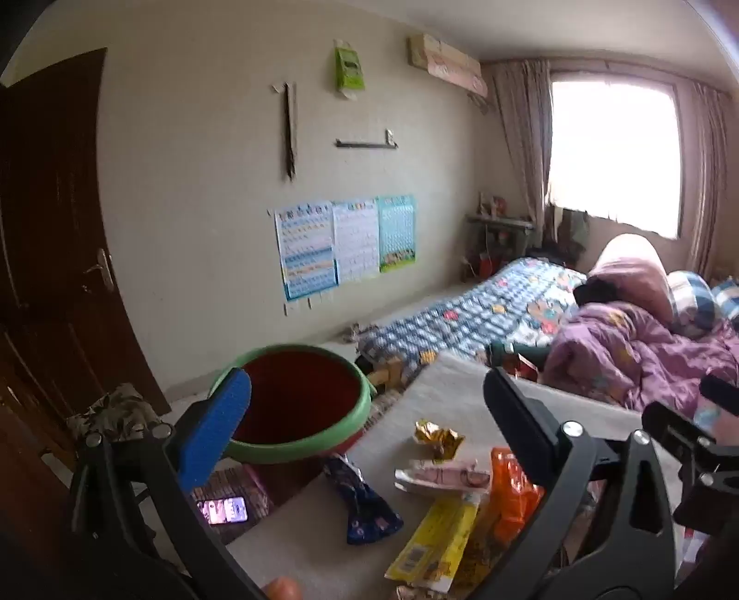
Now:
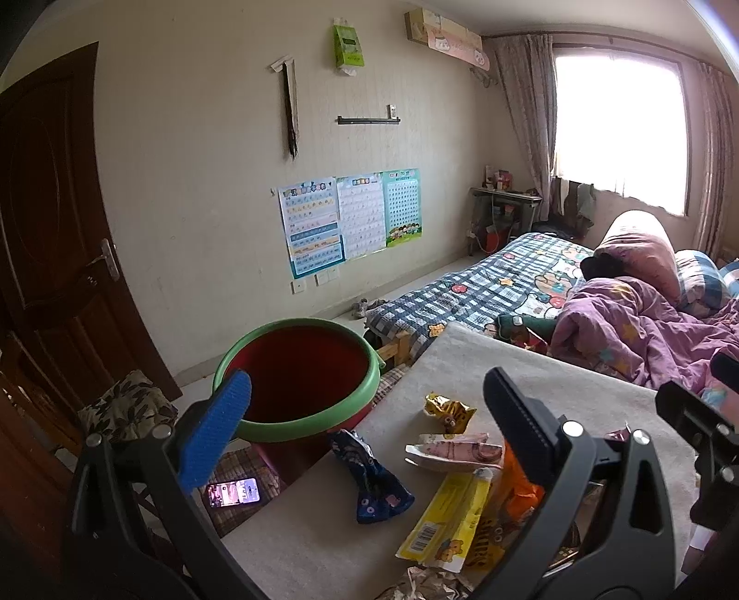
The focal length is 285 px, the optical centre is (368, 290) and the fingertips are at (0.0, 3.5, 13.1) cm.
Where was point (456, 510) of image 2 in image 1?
[444, 533]
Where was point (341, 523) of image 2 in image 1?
[331, 544]
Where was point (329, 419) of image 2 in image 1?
[320, 443]
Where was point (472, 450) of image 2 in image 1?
[460, 476]
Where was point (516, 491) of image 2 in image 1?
[503, 515]
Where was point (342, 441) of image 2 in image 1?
[333, 465]
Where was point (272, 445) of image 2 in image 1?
[262, 466]
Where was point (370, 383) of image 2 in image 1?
[362, 408]
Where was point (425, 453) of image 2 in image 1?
[414, 478]
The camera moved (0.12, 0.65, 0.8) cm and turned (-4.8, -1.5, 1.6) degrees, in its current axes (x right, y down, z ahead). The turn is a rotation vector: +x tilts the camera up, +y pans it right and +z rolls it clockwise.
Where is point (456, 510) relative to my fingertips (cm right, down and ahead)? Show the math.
Same point in image 1: (444, 533)
Lens distortion: too large to triangulate
Depth ~ 19.9 cm
Right of the camera ~ 8.3 cm
Down from the camera ~ 20.8 cm
From the fingertips = (right, down, depth) - fingertips = (8.3, 20.8, 19.9) - (0.0, 3.5, 13.1) = (8.3, 17.3, 6.8) cm
Would the fingertips close on that exact spot? no
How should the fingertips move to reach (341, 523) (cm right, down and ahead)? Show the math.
Same point in image 1: (331, 544)
Lens distortion: too large to triangulate
Depth ~ 21.4 cm
Right of the camera ~ -2.8 cm
Down from the camera ~ 23.6 cm
From the fingertips = (right, down, depth) - fingertips = (-2.8, 23.6, 21.4) - (0.0, 3.5, 13.1) = (-2.8, 20.1, 8.3) cm
Would the fingertips close on that exact spot? no
